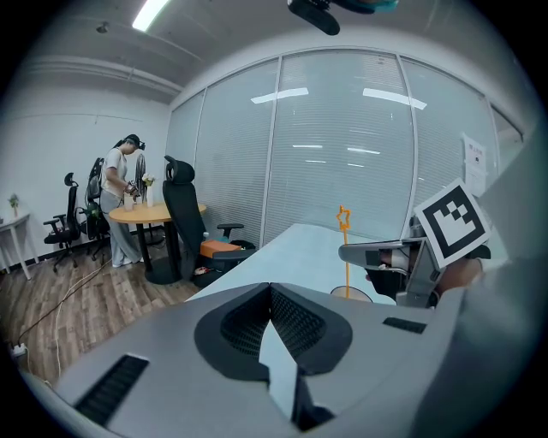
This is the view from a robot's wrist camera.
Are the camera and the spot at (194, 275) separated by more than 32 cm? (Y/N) Y.
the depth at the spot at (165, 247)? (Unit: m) 1.731 m.
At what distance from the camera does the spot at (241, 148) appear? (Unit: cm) 115.1 cm.
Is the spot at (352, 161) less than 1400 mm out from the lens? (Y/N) Y.
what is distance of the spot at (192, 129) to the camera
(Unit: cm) 145.0 cm.
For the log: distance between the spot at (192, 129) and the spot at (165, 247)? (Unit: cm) 186.6 cm.
